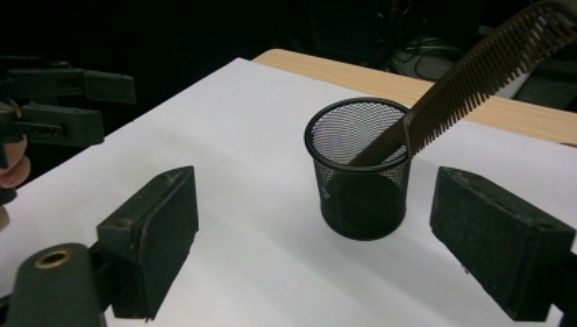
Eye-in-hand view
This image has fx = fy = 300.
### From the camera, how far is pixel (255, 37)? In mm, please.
about 1585mm

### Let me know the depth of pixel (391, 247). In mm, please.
about 262mm

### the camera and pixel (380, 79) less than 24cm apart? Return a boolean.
false

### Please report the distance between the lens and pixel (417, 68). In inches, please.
about 65.7in

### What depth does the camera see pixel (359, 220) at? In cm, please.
about 25.2cm

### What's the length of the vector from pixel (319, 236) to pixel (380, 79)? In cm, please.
about 32.3cm

